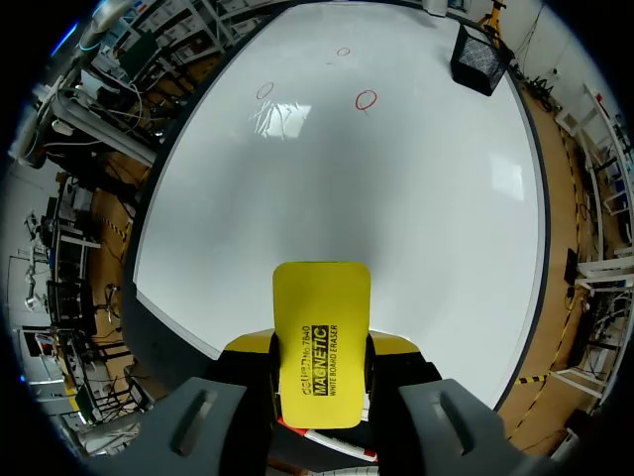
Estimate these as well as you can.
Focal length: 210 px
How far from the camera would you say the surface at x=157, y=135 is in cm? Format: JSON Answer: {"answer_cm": 132.9}
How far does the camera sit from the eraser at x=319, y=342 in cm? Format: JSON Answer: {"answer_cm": 8.9}
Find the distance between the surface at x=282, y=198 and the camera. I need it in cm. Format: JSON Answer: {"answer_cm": 21.7}
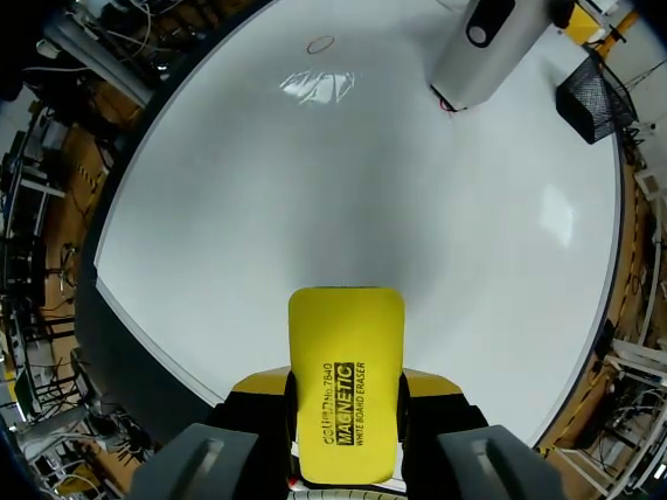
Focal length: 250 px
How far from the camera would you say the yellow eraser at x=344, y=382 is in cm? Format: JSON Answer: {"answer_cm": 9.1}
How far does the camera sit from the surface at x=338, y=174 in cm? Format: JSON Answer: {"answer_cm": 18.7}
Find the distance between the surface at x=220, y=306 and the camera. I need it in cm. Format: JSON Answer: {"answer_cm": 18.8}
